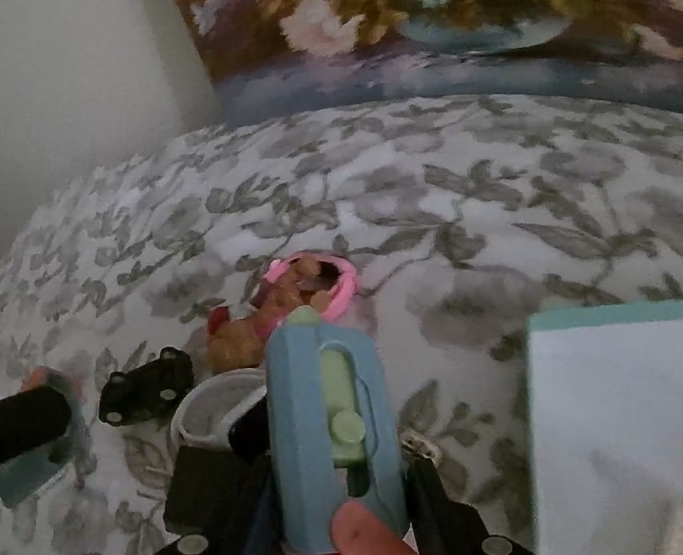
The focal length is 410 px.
Query: Given 30 centimetres, is the surface at column 163, row 29 nearer the camera than that?
Options: Yes | No
Result: No
Query: Figure out whether the surface at column 373, row 114 or the surface at column 246, row 515 is nearer the camera.
Options: the surface at column 373, row 114 | the surface at column 246, row 515
Result: the surface at column 246, row 515
Query: Say the depth of the surface at column 348, row 18.
Options: 19 centimetres | 36 centimetres | 6 centimetres | 10 centimetres
Result: 36 centimetres
Query: Could you check which is nearer to the camera, the surface at column 270, row 539 or the surface at column 165, row 178?
Options: the surface at column 270, row 539 | the surface at column 165, row 178
Result: the surface at column 270, row 539
Query: Estimate, in the real 3D scene, the distance from the surface at column 348, row 18 to the surface at column 270, row 539.
Options: 30 centimetres | 43 centimetres
Result: 43 centimetres
Query: Q: distance between the surface at column 165, row 178 and the surface at column 373, row 114?
Options: 10 centimetres | 26 centimetres | 16 centimetres
Result: 26 centimetres
Query: how far is the surface at column 21, row 533 from the surface at column 163, row 29 in real life
Options: 106 centimetres | 60 centimetres
Result: 60 centimetres
Query: please estimate depth for the surface at column 21, row 533
Options: 21 centimetres | 33 centimetres
Result: 21 centimetres
